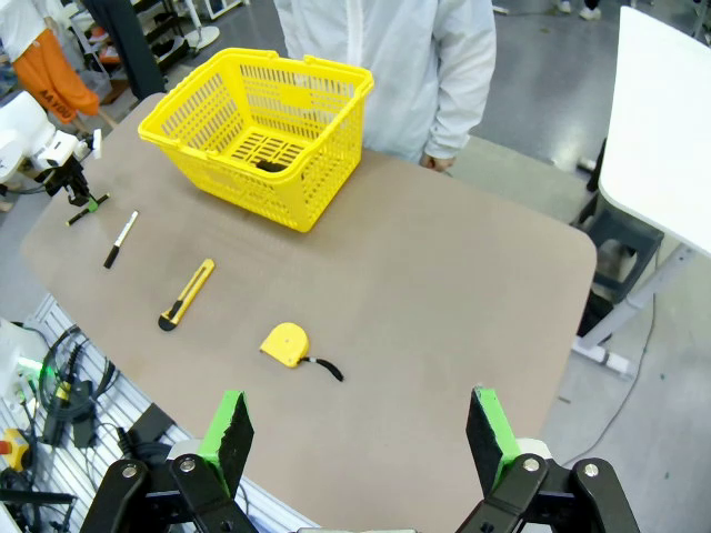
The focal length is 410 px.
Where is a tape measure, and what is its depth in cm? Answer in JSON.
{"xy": [287, 342], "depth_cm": 56.7}
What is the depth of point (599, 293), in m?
1.503
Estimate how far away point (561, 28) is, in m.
2.447
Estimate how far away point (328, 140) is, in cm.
55.4
